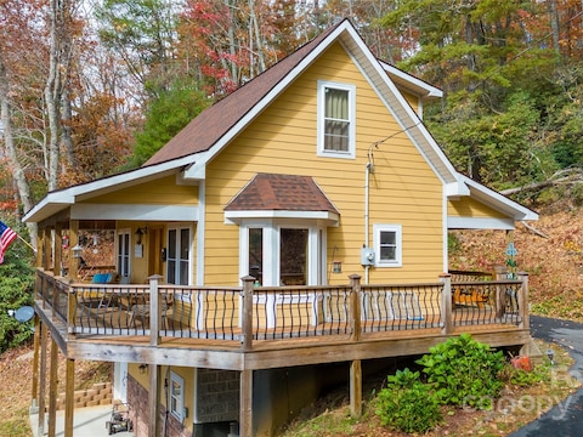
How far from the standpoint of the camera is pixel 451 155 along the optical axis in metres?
23.4

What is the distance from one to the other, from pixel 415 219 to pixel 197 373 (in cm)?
629

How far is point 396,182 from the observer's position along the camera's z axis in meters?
11.4

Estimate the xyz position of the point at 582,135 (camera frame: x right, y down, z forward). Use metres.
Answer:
(13.04, -3.73, 21.01)

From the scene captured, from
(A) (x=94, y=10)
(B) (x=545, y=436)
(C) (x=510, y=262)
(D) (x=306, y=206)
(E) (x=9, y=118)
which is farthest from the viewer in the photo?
(A) (x=94, y=10)

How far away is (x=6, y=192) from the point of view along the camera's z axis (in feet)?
101

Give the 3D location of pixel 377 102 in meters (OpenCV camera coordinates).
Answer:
(2.07, -2.81, 11.31)

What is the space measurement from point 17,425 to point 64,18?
18.1m

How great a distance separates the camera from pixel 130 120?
30.0 metres

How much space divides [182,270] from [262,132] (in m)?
3.54

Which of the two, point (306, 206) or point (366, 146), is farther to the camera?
point (366, 146)

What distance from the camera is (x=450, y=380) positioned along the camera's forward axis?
8.38m

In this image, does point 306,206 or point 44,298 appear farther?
point 44,298

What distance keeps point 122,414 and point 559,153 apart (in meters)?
21.0

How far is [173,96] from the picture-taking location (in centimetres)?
2150

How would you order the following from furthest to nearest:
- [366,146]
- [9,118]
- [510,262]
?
[9,118] → [510,262] → [366,146]

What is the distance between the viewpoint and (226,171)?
32.0 ft

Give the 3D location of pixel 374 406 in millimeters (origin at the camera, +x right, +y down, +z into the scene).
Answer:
(1544, 3482, 8669)

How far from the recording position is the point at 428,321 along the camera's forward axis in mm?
9984

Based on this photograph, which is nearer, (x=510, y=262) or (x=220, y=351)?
(x=220, y=351)

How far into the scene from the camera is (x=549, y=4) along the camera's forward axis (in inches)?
1100

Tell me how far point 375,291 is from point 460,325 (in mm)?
1871

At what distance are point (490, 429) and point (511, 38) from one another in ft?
84.1
